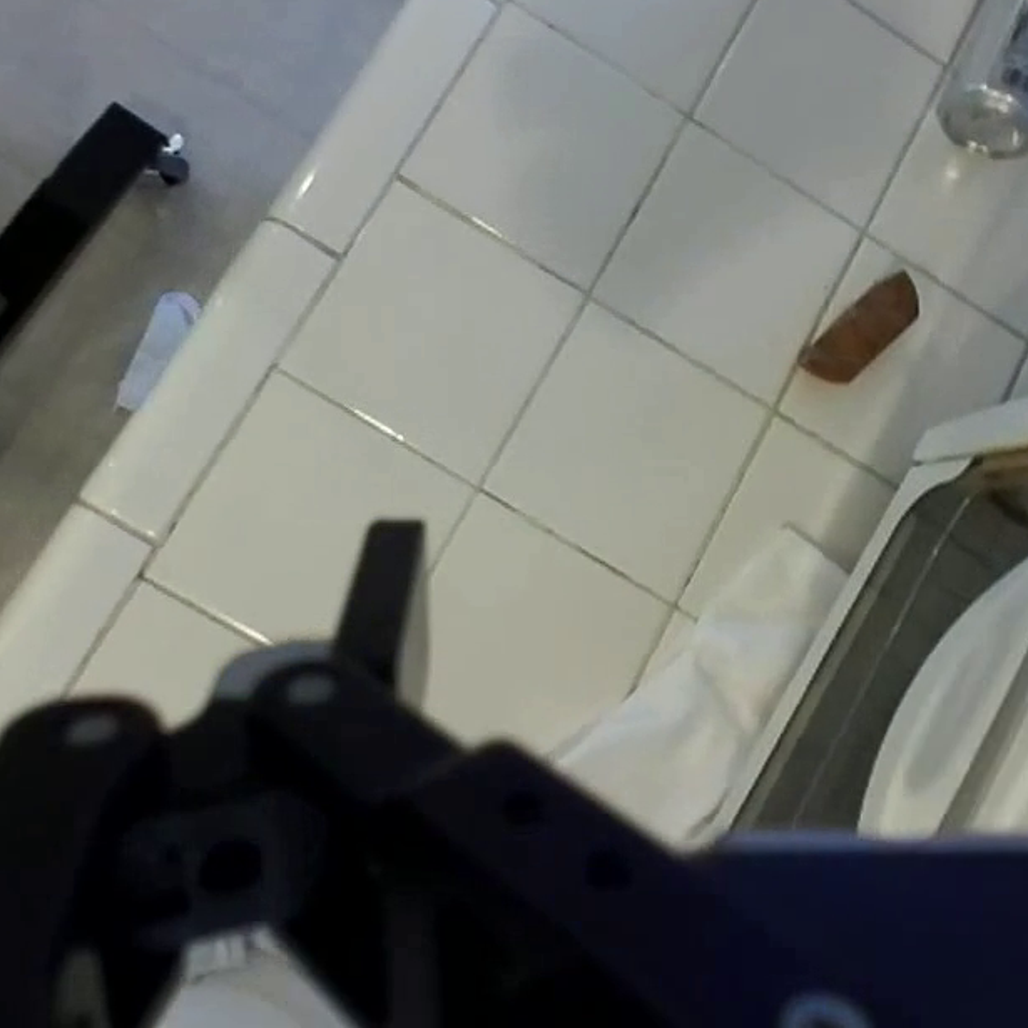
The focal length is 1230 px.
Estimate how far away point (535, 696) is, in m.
0.57
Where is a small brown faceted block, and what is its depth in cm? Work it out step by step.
Location: (881, 315)
Endpoints: (816, 375), (914, 284)
Span in pixels = sqrt((914 - 816)**2 + (375 - 284)**2) = 134 px
Real span ~ 6.8 cm
Distance = focal length * real span / span in pixels = 1230 * 6.8 / 134 = 62.4 cm
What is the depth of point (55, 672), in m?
0.53
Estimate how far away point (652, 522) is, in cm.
59.9
